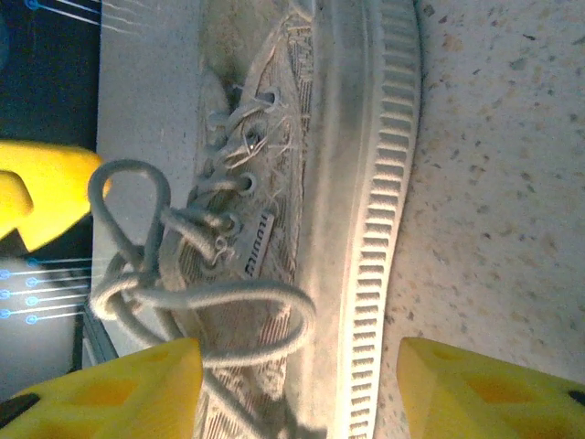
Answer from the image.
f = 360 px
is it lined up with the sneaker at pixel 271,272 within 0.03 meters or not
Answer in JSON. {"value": true}
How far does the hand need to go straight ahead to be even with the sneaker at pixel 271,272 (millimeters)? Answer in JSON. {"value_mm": 28}
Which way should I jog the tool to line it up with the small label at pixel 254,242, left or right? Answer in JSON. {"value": "left"}
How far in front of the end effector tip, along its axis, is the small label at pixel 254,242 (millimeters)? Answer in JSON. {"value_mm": 35}
